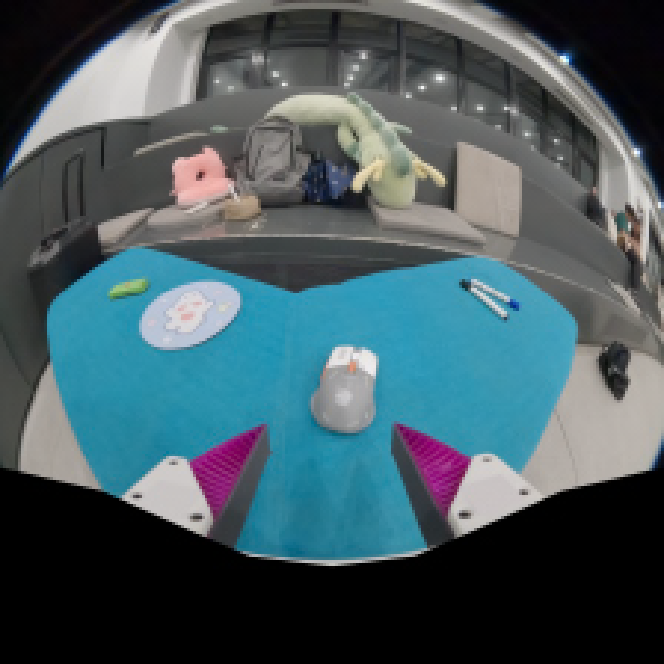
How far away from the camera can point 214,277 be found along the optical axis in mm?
524

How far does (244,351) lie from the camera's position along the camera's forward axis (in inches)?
14.00

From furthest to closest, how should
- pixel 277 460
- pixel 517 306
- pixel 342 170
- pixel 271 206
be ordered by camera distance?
pixel 271 206
pixel 342 170
pixel 517 306
pixel 277 460

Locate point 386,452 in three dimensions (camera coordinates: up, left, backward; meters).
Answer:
(-0.129, -0.058, -0.253)

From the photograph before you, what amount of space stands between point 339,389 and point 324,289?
0.274 m

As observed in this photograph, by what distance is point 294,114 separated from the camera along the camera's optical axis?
947 millimetres

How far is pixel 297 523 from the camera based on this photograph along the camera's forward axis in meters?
0.187

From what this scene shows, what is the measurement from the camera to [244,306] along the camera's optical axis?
0.439m

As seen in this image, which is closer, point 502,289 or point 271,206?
point 502,289

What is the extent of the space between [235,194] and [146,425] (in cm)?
91.9

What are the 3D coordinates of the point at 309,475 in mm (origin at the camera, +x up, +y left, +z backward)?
(-143, 22, -227)

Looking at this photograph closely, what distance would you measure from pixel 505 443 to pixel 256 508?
11.93 inches

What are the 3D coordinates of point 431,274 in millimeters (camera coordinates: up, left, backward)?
(142, -246, -603)

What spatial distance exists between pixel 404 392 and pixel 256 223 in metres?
0.782

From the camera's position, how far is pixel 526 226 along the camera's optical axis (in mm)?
1205

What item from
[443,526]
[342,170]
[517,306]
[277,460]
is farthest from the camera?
[342,170]

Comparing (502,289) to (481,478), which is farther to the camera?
(502,289)

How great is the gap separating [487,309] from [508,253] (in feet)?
2.056

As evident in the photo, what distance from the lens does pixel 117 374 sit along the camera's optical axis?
285mm

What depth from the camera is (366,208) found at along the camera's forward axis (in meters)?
1.088

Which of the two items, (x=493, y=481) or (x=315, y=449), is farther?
(x=315, y=449)

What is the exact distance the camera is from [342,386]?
0.271 m

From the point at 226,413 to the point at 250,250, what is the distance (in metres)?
0.618
